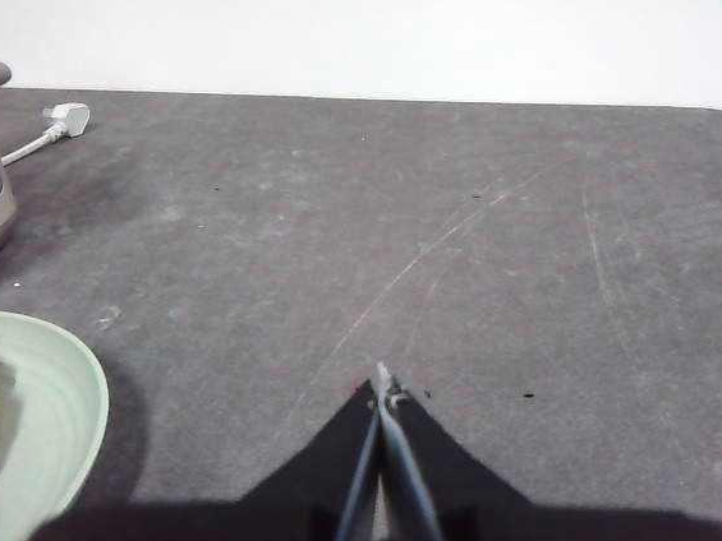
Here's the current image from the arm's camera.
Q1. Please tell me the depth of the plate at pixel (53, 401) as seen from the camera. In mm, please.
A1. I'd estimate 284mm.

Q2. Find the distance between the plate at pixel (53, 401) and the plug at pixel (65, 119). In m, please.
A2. Close to 0.410m.

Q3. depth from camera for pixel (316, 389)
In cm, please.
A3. Estimated at 30.1cm.

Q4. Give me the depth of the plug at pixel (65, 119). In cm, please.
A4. It's roughly 59.9cm from the lens.

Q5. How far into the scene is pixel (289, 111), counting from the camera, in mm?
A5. Roughly 695mm from the viewpoint.

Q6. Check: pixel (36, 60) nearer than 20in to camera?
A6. No.

